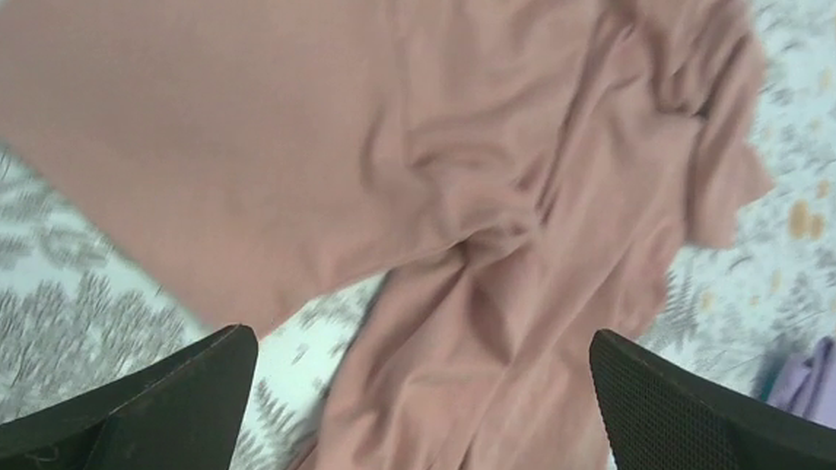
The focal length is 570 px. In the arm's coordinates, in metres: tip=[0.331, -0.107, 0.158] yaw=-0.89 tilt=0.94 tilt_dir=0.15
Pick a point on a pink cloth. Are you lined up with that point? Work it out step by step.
Pink cloth: at (495, 108)
Going straight down, the gripper lands at: (246, 280)
Error right in the picture ≈ 0.145 m
Error up in the picture ≈ 0.092 m
Picture right, in the arm's axes = (cos(yaw), sin(yaw)) = (cos(-0.89), sin(-0.89)) = (0.629, -0.777)
Picture up, in the arm's axes = (-sin(yaw), cos(yaw)) = (0.777, 0.629)
Move = error right × picture right + error up × picture up = 0.145 × (0.629, -0.777) + 0.092 × (0.777, 0.629) = (0.163, -0.055) m
New position = tip + move = (0.331, -0.107) + (0.163, -0.055) = (0.494, -0.162) m
Distance to move = √(0.163² + (-0.055)²) = 0.172 m
Lined up (within 0.02 m)? 0.172 ≥ 0.02, so no
